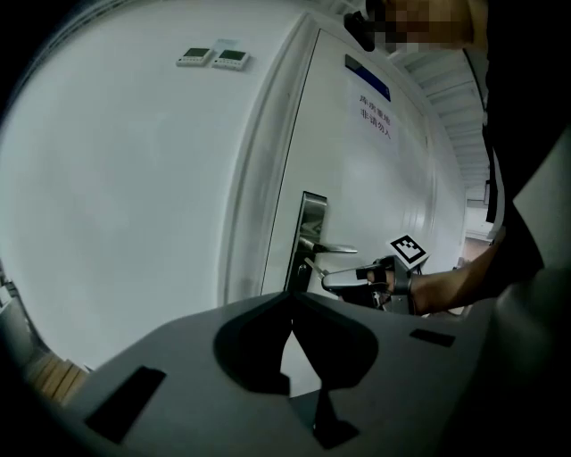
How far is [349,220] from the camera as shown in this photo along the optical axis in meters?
0.40

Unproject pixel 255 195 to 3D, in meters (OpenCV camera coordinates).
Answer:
(-0.070, -0.070, 0.280)

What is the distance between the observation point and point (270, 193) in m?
0.30

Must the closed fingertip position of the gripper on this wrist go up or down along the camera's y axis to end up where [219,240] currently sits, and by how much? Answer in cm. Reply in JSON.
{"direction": "up", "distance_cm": 2.6}

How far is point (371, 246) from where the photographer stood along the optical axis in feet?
1.47

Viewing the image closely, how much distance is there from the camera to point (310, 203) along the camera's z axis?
336 mm

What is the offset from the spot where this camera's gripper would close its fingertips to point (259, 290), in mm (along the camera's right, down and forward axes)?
(-83, 111, 218)

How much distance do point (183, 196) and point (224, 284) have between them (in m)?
0.21

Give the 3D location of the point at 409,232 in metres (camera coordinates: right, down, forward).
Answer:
(0.614, 0.026, 0.542)

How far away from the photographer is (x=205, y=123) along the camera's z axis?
229mm

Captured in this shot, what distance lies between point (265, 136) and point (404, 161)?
0.64 meters

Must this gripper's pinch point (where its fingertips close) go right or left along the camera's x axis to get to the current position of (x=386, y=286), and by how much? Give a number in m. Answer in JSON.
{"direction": "right", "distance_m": 0.152}

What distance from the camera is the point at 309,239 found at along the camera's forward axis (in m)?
0.35

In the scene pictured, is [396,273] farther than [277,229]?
No

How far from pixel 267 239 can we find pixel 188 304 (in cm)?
25.5

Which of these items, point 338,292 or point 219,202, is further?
point 219,202

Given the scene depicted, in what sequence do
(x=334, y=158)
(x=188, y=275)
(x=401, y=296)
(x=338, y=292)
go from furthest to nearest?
(x=334, y=158), (x=188, y=275), (x=338, y=292), (x=401, y=296)

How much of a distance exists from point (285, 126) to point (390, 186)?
1.487 ft

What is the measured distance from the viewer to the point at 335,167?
0.36 metres

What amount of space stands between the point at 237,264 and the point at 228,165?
21.2cm

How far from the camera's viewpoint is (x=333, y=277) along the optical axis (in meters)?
0.22

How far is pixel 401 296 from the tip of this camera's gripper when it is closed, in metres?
0.19

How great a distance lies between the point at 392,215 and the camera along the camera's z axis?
47.3 centimetres

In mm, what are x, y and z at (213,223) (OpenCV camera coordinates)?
(-152, -8, 254)

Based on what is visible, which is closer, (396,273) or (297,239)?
(396,273)

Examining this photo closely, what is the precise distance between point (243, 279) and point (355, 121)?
593mm

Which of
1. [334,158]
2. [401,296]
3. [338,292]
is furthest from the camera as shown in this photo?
[334,158]
